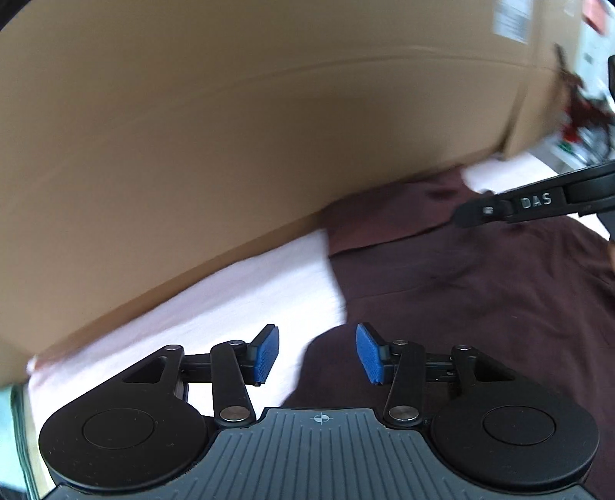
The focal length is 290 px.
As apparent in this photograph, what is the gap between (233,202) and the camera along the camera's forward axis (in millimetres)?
225

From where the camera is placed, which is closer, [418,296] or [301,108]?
[301,108]

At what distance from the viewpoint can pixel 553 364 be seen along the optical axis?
17.8cm

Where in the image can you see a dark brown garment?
(481, 307)

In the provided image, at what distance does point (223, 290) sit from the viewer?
0.26m

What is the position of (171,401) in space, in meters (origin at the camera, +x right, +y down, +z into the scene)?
(-0.038, 0.035, 0.062)

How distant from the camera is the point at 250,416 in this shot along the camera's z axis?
6.1 centimetres

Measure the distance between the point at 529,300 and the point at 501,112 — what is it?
24.9cm

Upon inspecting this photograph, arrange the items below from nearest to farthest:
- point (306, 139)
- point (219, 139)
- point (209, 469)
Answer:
1. point (209, 469)
2. point (219, 139)
3. point (306, 139)

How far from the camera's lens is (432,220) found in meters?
0.28

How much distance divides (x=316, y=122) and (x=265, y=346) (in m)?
0.17

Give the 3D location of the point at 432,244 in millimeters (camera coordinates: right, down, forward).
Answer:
(114, -22, 270)

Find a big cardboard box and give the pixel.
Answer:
(250,134)

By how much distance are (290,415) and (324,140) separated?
8.27 inches

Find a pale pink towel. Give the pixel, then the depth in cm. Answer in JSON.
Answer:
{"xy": [239, 304], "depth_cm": 24.9}

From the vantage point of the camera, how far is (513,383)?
0.06 meters

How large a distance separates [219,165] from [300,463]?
0.20 m

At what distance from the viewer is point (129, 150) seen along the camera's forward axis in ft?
0.48

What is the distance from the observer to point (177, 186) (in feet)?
0.62

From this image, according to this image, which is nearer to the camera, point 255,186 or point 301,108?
point 301,108
